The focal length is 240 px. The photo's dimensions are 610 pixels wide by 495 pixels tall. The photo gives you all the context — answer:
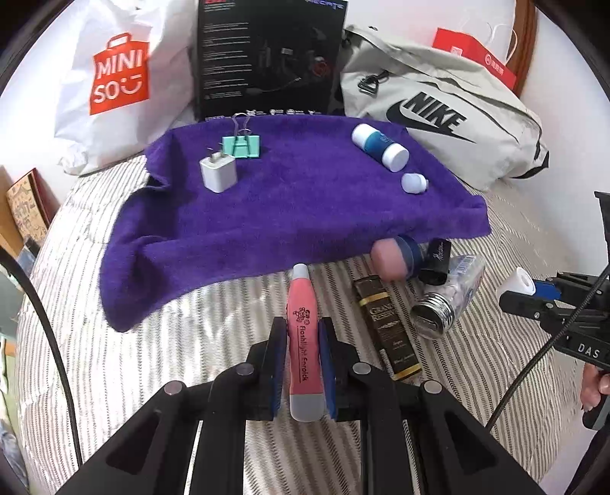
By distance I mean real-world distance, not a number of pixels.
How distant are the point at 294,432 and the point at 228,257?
0.114 meters

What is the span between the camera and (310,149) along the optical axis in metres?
0.269

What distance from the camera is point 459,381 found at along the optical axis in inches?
5.06

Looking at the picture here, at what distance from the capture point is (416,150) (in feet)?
0.889

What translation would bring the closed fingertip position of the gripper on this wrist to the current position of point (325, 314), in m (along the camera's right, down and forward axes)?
(0.016, -0.001, 0.024)

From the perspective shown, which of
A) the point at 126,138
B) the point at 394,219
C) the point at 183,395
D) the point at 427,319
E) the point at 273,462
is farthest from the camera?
the point at 126,138

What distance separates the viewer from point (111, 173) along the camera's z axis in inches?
9.06

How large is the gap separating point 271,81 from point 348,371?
36.9 cm

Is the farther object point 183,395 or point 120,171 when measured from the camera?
point 120,171

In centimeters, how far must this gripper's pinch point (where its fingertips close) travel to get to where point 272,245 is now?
5.3

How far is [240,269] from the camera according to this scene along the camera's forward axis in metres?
0.155

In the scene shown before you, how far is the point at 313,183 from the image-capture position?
22.7 centimetres

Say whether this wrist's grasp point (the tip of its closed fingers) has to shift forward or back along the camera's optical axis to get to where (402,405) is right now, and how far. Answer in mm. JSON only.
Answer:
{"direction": "back", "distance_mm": 69}

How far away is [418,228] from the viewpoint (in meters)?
0.179

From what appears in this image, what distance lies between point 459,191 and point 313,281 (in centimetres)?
20.7

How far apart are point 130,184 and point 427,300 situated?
32.6 centimetres

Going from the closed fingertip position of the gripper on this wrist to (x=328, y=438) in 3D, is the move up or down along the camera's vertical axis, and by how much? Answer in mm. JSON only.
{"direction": "down", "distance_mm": 65}

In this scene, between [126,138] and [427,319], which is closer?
[427,319]

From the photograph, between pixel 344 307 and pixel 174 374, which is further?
pixel 344 307

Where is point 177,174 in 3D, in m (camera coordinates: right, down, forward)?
(-0.130, -0.093, 0.206)

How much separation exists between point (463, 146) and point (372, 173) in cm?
17.7

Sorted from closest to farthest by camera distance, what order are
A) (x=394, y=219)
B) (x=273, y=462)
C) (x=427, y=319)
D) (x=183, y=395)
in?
(x=183, y=395)
(x=273, y=462)
(x=427, y=319)
(x=394, y=219)

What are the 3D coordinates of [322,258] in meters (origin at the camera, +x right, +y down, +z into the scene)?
(0.015, -0.004, 0.169)

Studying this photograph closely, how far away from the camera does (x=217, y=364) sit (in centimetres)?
12.7

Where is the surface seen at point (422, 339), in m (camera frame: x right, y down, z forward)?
(0.088, 0.054, 0.148)

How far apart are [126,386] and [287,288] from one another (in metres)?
0.136

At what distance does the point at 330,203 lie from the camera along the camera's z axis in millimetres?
211
